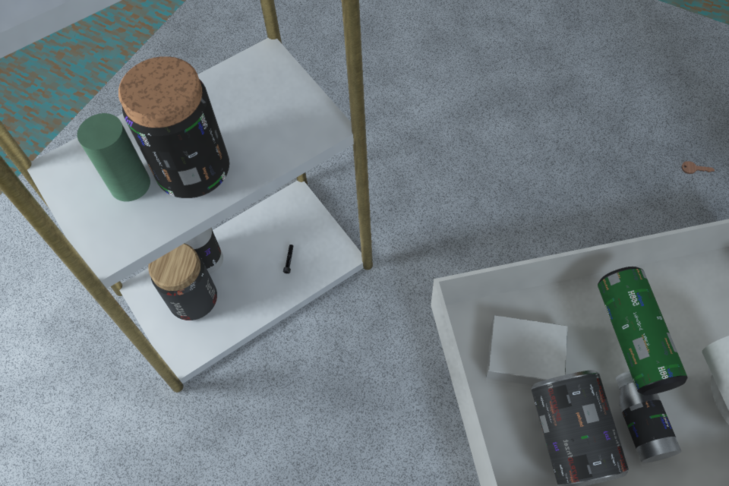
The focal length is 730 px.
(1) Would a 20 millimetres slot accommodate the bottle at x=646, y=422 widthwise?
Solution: no
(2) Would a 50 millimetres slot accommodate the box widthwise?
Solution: no
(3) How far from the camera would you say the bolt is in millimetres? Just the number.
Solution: 924
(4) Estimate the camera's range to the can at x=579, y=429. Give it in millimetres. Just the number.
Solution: 744
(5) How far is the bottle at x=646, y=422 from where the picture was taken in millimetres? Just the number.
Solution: 788
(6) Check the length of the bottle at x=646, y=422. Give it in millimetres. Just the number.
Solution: 98
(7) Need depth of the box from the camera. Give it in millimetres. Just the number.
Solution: 847
